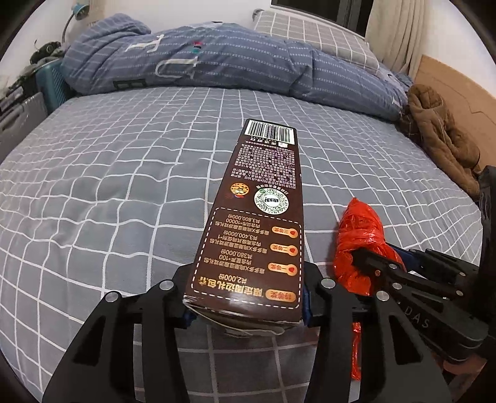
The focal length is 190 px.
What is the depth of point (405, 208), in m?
0.25
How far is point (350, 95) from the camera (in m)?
0.57
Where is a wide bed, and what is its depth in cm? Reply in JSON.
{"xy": [124, 192], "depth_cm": 19.0}
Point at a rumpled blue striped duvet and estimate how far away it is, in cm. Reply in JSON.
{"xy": [201, 62], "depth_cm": 48.0}
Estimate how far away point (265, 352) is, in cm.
11.1
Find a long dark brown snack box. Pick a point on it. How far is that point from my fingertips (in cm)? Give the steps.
Where the fingertips would meet: pixel (245, 253), depth ≈ 13.1 cm
Long dark brown snack box: pixel (260, 217), depth ≈ 8.8 cm
Forward = object depth − fingertip depth = 8.8 − 13.1 = -4.3 cm
Right of the fingertips ≈ 0.7 cm
Down from the fingertips ≈ -2.8 cm
Straight-line distance = √(forward² + right² + down²) = √((-4.3)² + 0.7² + (-2.8)²) = 5.2 cm
